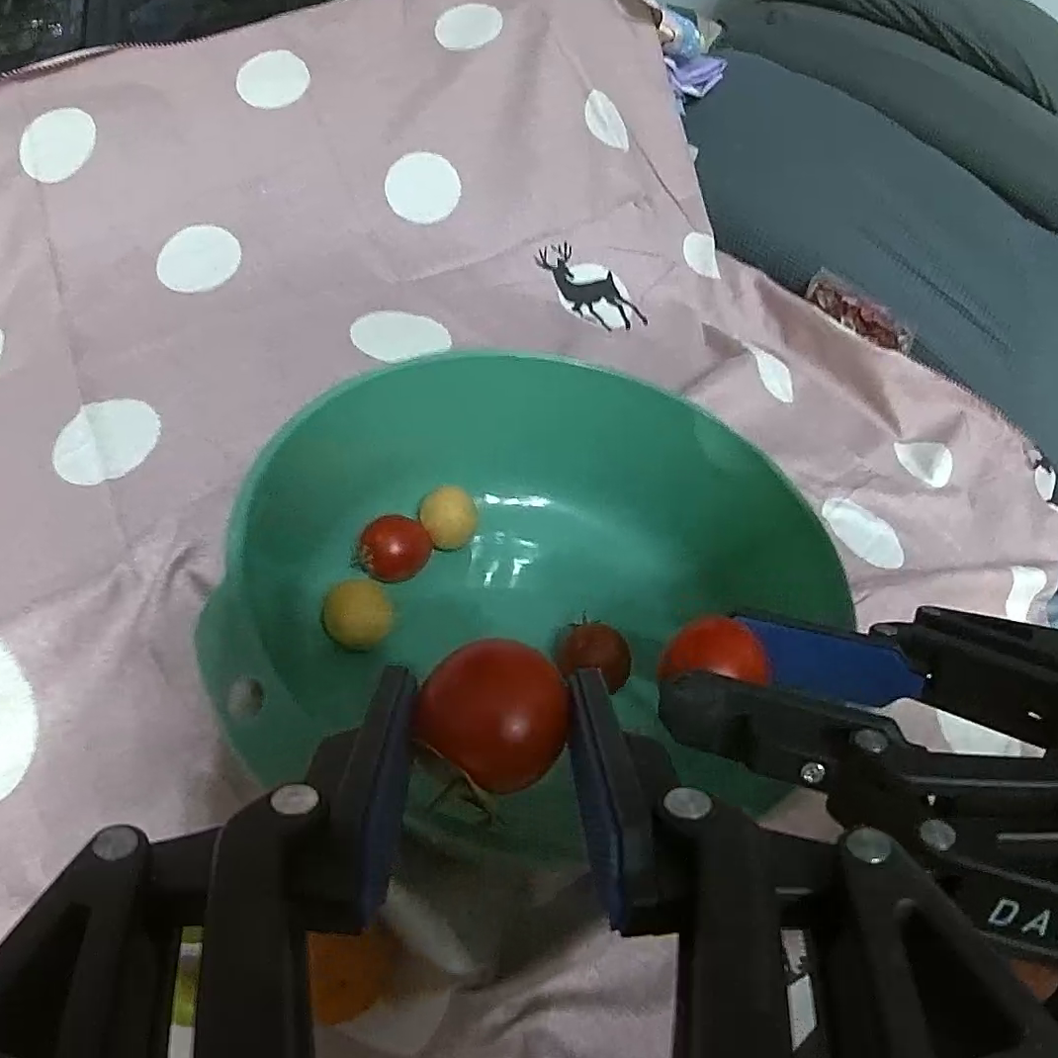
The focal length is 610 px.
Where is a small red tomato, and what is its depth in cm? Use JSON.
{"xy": [396, 546], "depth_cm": 24.4}
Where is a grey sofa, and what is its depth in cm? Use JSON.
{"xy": [941, 185], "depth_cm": 50.7}
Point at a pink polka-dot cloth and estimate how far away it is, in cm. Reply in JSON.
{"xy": [103, 284], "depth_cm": 35.8}
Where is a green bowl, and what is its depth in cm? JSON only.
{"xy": [695, 441], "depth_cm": 25.4}
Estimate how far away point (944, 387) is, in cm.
48.2
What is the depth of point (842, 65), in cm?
56.2
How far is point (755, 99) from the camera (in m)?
0.590
